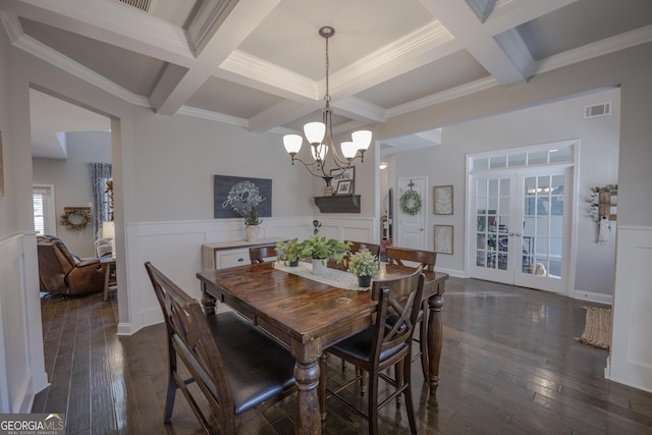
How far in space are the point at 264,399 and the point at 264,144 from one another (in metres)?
3.49

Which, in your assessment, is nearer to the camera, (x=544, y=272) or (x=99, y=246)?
(x=544, y=272)

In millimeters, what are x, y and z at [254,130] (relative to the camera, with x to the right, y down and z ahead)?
(-1004, -1210, 3861)

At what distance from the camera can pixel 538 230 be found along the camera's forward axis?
4.30 metres

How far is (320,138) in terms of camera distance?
2.03 m

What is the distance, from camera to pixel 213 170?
11.9 ft

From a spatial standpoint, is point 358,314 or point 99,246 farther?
point 99,246

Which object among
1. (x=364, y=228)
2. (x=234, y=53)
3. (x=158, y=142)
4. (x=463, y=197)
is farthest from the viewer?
(x=463, y=197)

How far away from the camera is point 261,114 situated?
3555mm

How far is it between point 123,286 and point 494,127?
5.66 m

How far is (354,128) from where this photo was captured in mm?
3938

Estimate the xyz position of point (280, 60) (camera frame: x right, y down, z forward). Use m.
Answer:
(-0.39, -1.34, 2.36)

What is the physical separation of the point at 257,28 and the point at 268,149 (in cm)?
226

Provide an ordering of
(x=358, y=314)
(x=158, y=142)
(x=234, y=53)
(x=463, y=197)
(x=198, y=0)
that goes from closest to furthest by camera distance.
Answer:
(x=358, y=314), (x=198, y=0), (x=234, y=53), (x=158, y=142), (x=463, y=197)

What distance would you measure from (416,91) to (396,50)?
2.82 feet

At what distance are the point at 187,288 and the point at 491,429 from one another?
329cm

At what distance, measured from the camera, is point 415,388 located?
79.6 inches

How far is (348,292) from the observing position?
1650 millimetres

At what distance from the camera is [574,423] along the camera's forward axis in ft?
5.50

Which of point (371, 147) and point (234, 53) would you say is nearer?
point (234, 53)

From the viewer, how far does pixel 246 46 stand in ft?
7.06

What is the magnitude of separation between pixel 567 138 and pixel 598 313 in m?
2.37

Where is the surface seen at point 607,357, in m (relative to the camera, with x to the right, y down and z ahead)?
(2.43, 1.20, 2.38)
